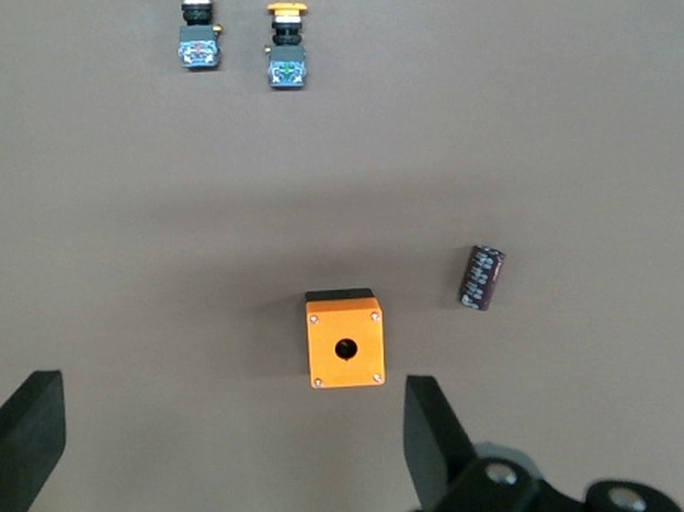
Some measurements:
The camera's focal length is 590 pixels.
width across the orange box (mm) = 71
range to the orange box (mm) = 571
